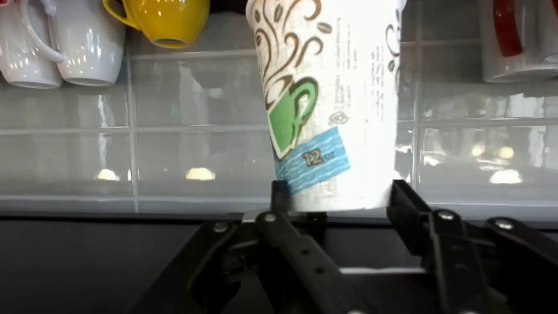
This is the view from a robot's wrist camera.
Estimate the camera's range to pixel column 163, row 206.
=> about 47.9 centimeters
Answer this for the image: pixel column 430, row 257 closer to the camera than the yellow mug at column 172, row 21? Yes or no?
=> yes
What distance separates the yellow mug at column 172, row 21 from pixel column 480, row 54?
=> about 37.0 centimeters
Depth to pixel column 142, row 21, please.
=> about 34.8 centimeters
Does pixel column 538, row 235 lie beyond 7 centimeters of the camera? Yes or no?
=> yes
